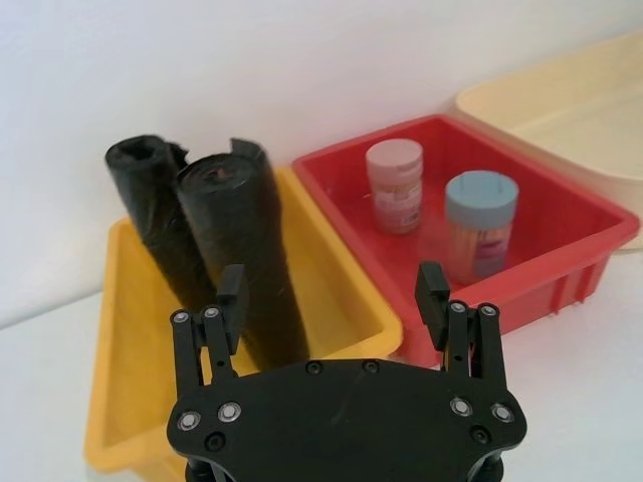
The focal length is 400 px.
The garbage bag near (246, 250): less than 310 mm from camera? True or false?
true

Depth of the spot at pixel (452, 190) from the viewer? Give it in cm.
Maybe 29.4 cm.

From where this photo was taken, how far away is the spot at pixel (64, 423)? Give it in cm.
The depth is 29.3 cm.

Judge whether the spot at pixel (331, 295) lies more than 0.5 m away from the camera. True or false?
false

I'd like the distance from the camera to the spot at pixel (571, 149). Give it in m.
0.461 m from the camera.

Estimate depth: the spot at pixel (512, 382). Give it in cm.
Approximately 26.5 cm.

